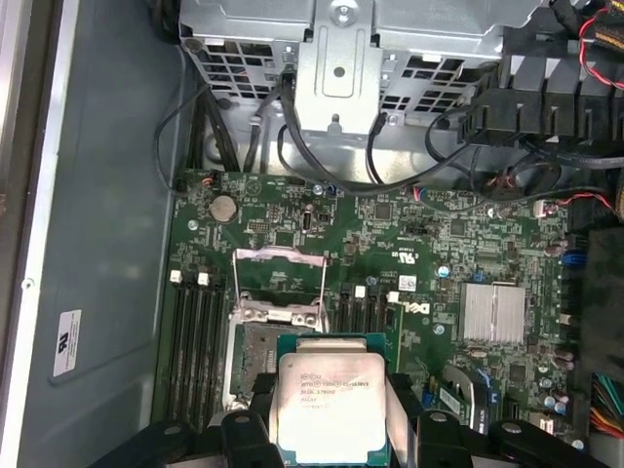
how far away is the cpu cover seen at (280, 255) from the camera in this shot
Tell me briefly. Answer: Maybe 29.8 cm.
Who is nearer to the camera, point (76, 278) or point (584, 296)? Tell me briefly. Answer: Looks like point (76, 278).
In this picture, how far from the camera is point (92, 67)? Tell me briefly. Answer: Roughly 18.7 cm from the viewpoint.
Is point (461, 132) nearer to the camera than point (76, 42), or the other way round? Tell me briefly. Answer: Point (76, 42), I think.
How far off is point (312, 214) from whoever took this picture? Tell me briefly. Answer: The camera is 29.2 cm from point (312, 214).
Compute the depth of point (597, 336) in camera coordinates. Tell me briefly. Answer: It's roughly 25.1 cm from the lens.
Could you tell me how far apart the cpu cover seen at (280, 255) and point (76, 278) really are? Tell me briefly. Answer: Somewhere around 14.2 cm.
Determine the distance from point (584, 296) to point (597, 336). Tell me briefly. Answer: Around 2.7 cm, point to point.
